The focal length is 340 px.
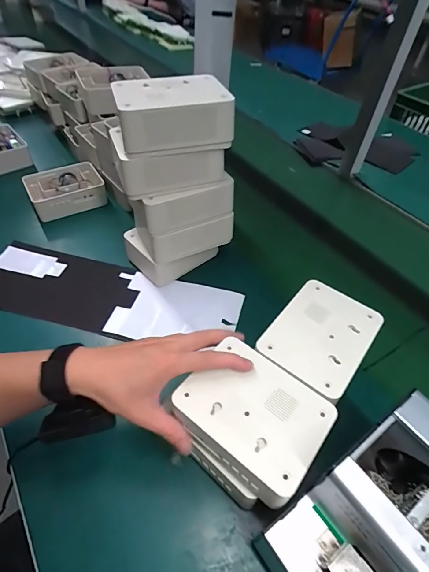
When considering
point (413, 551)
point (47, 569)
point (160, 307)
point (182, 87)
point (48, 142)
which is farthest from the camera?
point (48, 142)

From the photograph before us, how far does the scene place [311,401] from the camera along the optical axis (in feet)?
1.110

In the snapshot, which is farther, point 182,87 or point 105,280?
point 105,280

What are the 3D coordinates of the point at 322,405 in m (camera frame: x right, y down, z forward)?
(0.107, 0.119, 0.336)

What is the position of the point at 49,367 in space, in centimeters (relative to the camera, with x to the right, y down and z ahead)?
(-15.6, 7.8, 32.0)

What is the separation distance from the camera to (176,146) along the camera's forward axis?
1.377ft

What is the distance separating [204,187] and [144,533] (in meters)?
0.424

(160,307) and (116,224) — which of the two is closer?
(160,307)

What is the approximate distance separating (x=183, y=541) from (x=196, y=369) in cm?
18.1

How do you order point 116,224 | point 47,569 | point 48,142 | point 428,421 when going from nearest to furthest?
point 428,421, point 47,569, point 116,224, point 48,142

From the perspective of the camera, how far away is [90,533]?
352 mm

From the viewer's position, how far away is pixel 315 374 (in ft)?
1.177

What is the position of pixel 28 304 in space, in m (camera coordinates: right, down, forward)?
(-0.298, 0.029, 0.540)

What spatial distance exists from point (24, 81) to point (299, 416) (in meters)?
1.242

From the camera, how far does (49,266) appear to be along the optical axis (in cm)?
58.9

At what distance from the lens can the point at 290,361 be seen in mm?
369

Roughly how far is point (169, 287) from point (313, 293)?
24.8 cm

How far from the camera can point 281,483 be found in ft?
0.951

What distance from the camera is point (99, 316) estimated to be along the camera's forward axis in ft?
1.708

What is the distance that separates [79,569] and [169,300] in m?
0.351

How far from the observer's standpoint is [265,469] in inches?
11.68

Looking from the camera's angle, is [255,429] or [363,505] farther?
[255,429]

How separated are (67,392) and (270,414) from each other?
197 millimetres
